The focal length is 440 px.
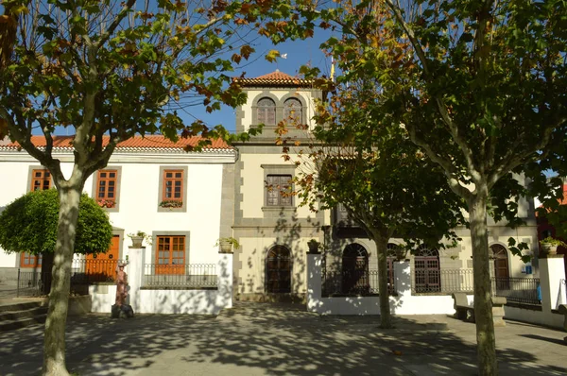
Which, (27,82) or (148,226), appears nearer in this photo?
(27,82)

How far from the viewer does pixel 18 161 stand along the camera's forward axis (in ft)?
64.3

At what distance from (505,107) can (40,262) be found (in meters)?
18.7

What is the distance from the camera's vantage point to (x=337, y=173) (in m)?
12.5

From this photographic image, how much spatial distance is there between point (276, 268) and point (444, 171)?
488 inches

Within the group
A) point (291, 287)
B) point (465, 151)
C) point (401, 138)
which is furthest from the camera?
point (291, 287)

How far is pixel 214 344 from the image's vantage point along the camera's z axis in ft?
31.7

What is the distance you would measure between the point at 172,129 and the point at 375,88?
187 inches

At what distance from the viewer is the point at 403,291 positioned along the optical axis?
15.6m

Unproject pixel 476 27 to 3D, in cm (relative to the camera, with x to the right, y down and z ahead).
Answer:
(274, -227, 626)

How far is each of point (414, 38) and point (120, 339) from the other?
881 cm

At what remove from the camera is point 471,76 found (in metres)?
6.58

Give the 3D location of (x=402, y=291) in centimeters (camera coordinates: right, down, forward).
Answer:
(419, 366, 1562)

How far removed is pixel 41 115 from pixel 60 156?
13.6m

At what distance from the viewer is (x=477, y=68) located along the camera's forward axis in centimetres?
661

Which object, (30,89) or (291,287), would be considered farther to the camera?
(291,287)

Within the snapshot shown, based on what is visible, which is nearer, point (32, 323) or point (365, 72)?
point (365, 72)

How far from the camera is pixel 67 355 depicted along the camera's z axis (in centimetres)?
823

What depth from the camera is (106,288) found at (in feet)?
51.1

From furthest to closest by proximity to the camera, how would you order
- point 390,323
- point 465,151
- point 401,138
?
point 390,323 → point 401,138 → point 465,151

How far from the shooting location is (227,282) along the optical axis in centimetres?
1548

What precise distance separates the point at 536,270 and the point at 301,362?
52.2 ft

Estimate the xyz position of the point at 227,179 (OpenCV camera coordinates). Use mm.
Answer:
(-2509, -401, 19719)
